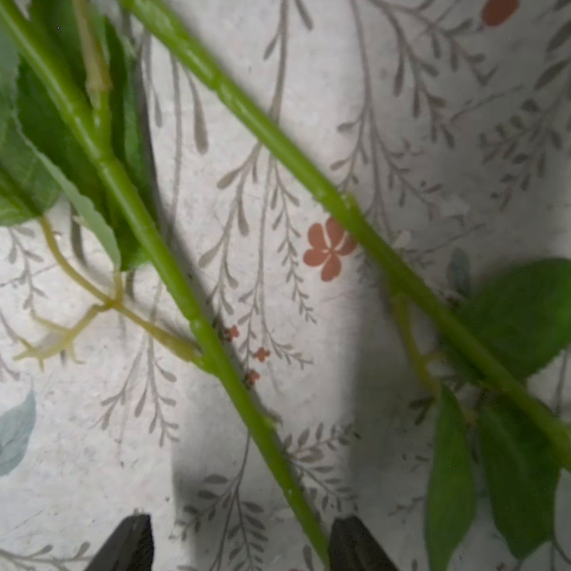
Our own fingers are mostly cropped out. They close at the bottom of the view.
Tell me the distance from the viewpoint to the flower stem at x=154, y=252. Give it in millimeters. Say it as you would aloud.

ninety millimetres

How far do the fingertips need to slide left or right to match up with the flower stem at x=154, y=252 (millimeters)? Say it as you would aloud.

left by twenty-two millimetres

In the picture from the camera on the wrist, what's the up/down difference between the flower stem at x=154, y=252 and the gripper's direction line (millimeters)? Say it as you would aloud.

up by fifty-nine millimetres

